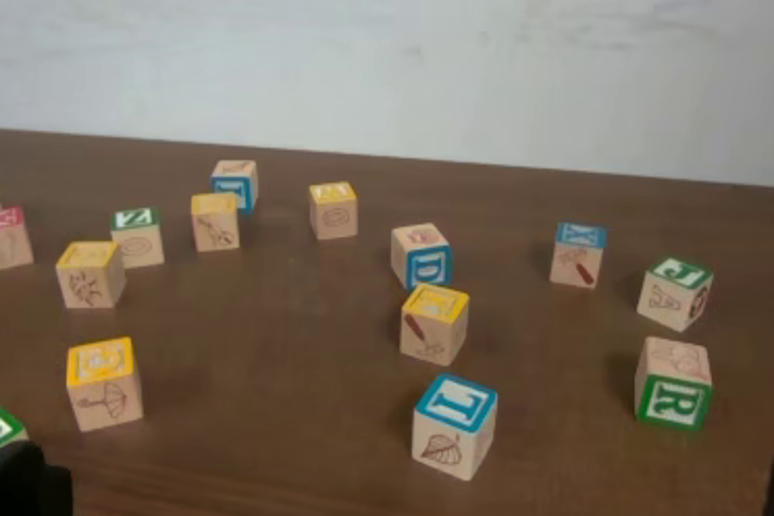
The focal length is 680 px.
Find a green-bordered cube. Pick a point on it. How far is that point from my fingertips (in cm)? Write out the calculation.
Where the fingertips would meet: pixel (379, 484), depth ≈ 9.5 cm
Green-bordered cube: pixel (671, 394), depth ≈ 33.5 cm
Ahead = object depth − fingertip depth = 33.5 − 9.5 = 24.0 cm
Right of the fingertips ≈ 14.4 cm
Down from the fingertips ≈ 4.3 cm
Distance = √(ahead² + right² + down²) = √(24.0² + 14.4² + 4.3²) = 28.3 cm
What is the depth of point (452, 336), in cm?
36.6
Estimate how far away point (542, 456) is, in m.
0.321
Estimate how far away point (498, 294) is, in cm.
44.2
